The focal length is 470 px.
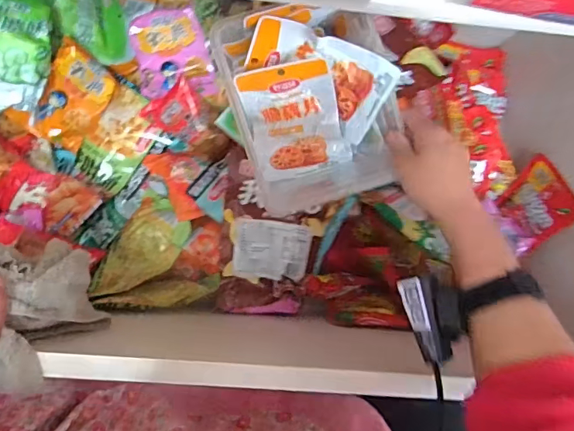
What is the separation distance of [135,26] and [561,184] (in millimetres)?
740

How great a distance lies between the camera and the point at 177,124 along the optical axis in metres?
0.752

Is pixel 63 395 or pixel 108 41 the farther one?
pixel 108 41

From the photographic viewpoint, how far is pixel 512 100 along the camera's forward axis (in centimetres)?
94.7

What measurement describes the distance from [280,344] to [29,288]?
0.382 metres

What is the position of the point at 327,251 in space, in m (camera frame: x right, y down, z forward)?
(0.071, 0.063, 0.856)

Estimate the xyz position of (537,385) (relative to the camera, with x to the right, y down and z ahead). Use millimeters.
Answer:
(159, 108, 319)

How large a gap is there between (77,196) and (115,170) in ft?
0.234

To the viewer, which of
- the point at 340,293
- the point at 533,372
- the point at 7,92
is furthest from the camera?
the point at 340,293

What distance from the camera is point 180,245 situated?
70.8 centimetres

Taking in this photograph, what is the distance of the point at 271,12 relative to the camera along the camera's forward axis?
1.434ft

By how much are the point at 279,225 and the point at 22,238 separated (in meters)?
0.388

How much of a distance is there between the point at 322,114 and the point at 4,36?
1.495 ft

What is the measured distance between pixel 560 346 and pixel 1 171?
2.293 feet

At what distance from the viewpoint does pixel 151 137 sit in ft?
2.539

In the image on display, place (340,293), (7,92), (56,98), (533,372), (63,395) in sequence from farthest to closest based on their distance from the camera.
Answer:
(340,293) → (56,98) → (7,92) → (63,395) → (533,372)

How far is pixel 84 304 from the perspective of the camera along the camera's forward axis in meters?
0.478

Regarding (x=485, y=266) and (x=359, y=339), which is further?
(x=359, y=339)

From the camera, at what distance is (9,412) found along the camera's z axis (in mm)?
474

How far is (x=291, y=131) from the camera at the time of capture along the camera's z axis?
1.684ft

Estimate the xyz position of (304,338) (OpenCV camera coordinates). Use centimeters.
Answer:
(2.4, 17.6, 69.6)

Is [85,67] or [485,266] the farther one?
[85,67]

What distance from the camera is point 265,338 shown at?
0.694m
